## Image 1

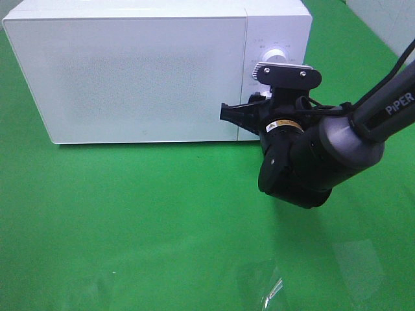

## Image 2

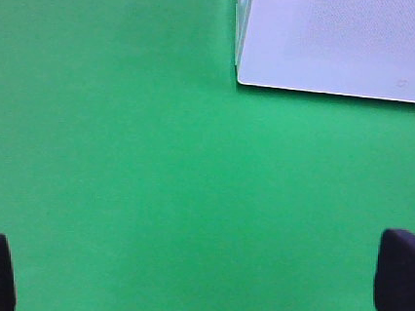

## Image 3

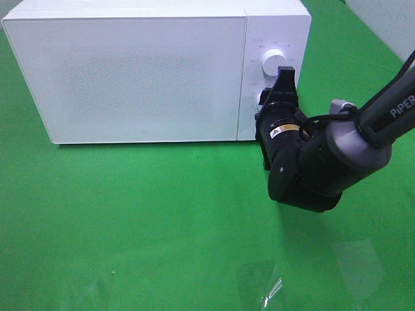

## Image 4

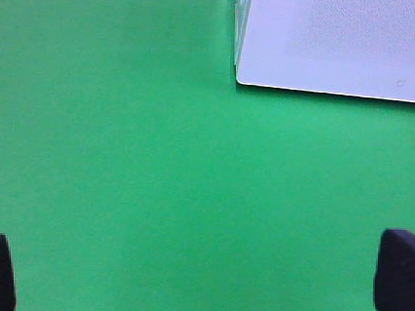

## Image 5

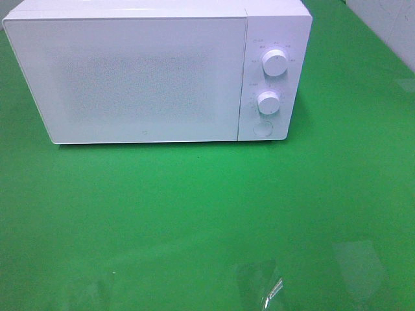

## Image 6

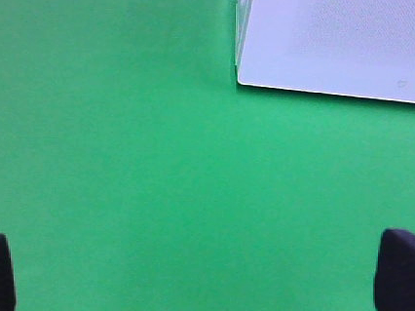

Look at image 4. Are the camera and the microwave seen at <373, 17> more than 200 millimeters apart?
Yep
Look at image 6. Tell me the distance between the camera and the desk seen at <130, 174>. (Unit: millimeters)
467 millimeters
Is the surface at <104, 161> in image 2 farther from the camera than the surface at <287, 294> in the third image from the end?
Yep
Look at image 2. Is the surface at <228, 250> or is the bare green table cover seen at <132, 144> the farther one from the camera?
The bare green table cover seen at <132, 144>
